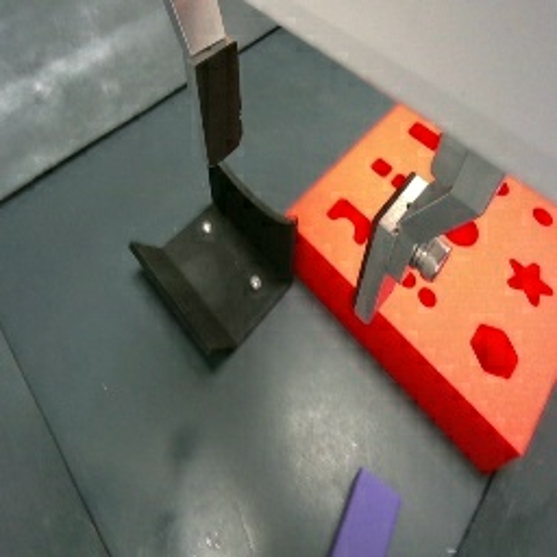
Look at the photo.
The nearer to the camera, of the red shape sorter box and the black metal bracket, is the red shape sorter box.
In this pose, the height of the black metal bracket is 2 in.
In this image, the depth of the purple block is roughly 9 in.
